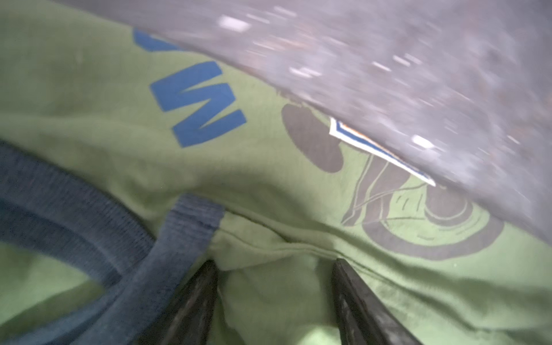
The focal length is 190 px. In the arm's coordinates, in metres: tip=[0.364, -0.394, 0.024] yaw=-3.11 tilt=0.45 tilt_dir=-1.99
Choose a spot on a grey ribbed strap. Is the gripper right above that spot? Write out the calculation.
Grey ribbed strap: pixel (60, 219)
Spot straight below the gripper: (273, 278)
Gap right in the picture ≈ -0.087 m
Gap up in the picture ≈ 0.032 m
Picture right, in the arm's axes = (cos(yaw), sin(yaw)) = (cos(-3.11), sin(-3.11)) = (-1.000, -0.032)
Picture up, in the arm's axes = (-sin(yaw), cos(yaw)) = (0.032, -1.000)
Move = gap right × picture right + gap up × picture up = -0.087 × (-1.000, -0.032) + 0.032 × (0.032, -1.000) = (0.088, -0.029) m
New position = tip + move = (0.364, -0.394) + (0.088, -0.029) = (0.452, -0.423) m
Length of the move = √(0.088² + (-0.029)²) = 0.093 m
Lined up (within 0.02 m)? 0.093 ≥ 0.02, so no
